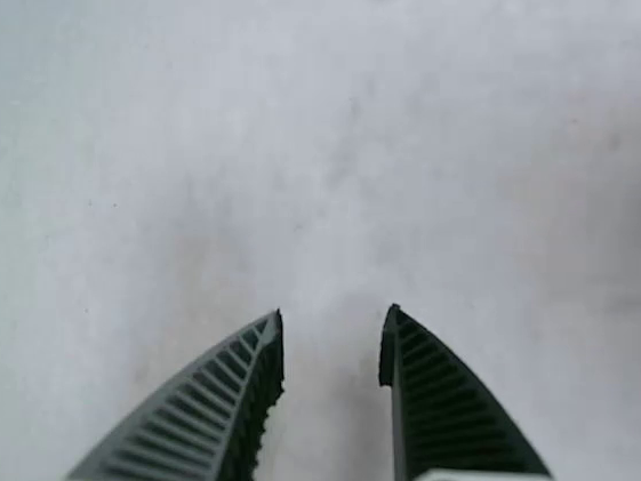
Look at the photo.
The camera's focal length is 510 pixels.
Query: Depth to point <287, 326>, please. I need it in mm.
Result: 148 mm, roughly.
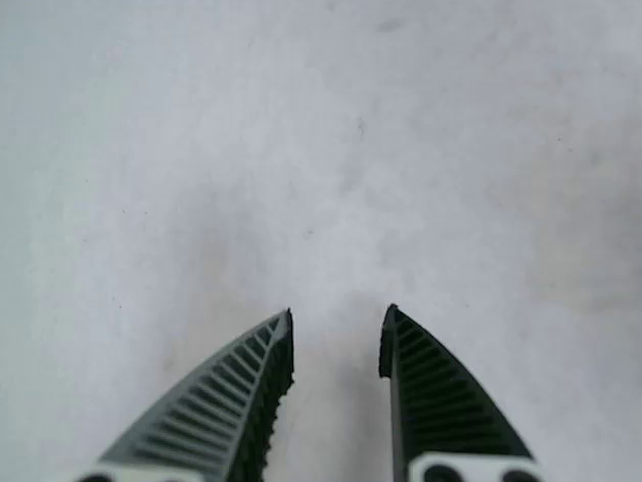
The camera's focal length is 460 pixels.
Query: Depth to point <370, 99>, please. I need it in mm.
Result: 157 mm, roughly.
